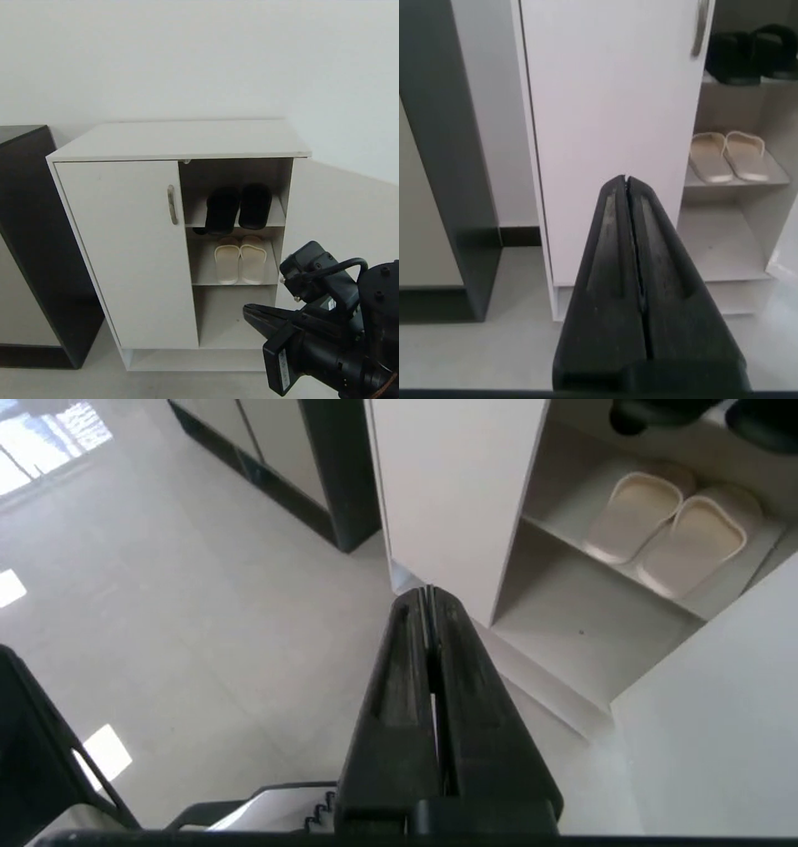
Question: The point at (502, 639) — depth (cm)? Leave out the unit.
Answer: 88.5

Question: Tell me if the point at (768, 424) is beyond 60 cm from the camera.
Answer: nope

